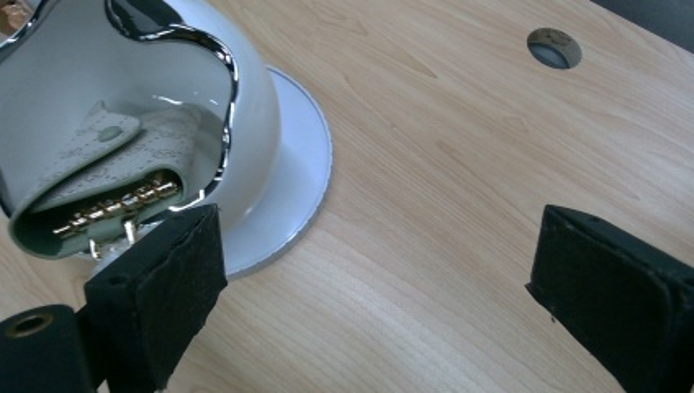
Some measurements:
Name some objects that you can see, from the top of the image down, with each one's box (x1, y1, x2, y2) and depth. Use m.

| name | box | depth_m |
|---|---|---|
| white glossy bowl | [0, 0, 280, 228] | 0.190 |
| white round plate | [223, 67, 332, 280] | 0.227 |
| green key case | [10, 102, 201, 259] | 0.141 |

